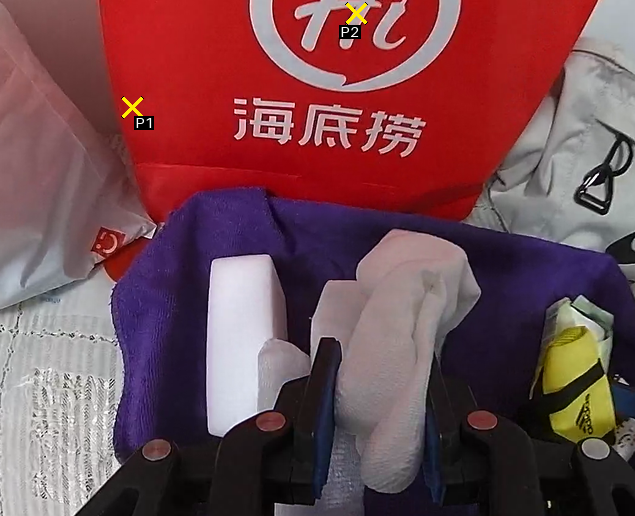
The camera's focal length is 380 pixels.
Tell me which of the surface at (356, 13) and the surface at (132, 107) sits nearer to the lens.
The surface at (356, 13)
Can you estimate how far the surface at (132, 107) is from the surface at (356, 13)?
11.9 centimeters
